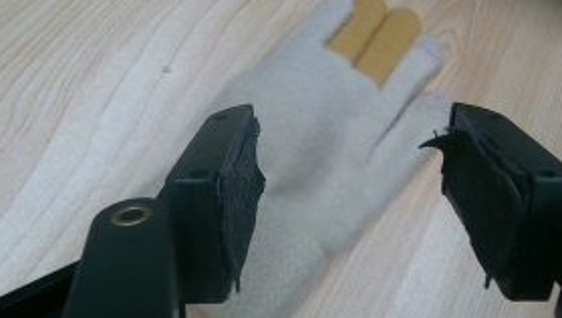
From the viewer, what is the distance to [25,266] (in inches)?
6.96

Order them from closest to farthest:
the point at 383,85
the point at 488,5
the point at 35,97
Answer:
the point at 35,97
the point at 383,85
the point at 488,5

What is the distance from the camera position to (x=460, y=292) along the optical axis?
0.646ft

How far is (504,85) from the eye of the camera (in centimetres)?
25.2

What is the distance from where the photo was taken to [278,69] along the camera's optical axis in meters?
0.21

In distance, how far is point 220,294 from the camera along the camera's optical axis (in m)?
0.08

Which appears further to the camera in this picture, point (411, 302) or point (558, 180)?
point (411, 302)

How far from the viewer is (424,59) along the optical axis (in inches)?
9.51

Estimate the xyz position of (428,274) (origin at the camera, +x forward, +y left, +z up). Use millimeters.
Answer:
(198, -68, -54)

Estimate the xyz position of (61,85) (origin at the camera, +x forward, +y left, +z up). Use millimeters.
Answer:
(210, 101, 34)

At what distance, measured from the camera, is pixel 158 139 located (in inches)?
8.08

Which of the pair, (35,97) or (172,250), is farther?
(35,97)

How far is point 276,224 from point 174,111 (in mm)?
75

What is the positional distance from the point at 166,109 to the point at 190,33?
4.8 cm

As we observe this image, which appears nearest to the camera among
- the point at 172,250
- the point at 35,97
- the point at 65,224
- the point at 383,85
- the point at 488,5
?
the point at 172,250

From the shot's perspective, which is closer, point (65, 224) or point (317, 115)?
point (65, 224)

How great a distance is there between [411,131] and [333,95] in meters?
0.05

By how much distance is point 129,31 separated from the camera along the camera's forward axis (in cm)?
22.7

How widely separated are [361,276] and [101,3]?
0.621ft

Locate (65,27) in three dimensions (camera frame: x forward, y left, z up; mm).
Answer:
(223, 106, 65)

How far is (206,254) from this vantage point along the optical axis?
81 mm

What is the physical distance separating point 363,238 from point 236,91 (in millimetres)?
92

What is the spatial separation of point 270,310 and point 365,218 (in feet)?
0.20
